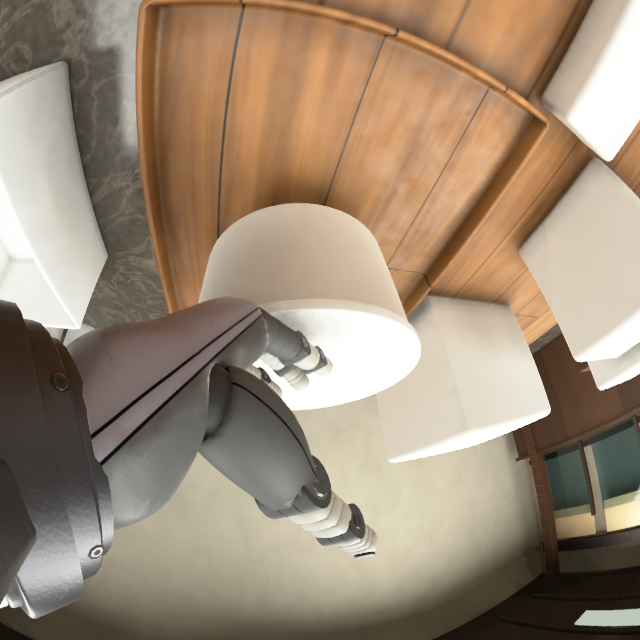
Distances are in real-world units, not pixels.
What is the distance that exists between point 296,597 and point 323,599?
29.7 cm

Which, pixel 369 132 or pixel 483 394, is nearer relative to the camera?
pixel 369 132

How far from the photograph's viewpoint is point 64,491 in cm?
2.6

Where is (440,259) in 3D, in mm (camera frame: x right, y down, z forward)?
(179, -90, 408)

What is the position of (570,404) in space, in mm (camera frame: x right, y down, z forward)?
(3227, 1089, 2737)

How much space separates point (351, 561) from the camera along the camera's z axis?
248.6cm

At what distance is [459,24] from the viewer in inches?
5.90

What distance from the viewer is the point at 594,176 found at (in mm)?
249

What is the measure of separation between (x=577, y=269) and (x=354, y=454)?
3368 mm

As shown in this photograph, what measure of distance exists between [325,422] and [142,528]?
8.070 feet

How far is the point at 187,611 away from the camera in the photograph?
5.694 feet

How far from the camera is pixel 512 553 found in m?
2.73

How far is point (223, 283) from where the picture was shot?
0.22m

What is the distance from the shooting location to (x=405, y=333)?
0.727ft

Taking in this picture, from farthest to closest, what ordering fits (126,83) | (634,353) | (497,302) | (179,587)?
(179,587) > (126,83) > (497,302) > (634,353)

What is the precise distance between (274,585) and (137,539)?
59.07 inches

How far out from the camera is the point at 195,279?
40.5 cm

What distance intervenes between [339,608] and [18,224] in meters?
3.97

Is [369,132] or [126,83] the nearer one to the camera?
[369,132]

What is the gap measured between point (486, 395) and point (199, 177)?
49.8 cm

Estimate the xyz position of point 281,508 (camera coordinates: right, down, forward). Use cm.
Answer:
(-1.2, 6.1, 8.1)

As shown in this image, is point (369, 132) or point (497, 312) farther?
point (497, 312)

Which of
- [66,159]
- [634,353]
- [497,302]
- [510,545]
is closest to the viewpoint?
[634,353]
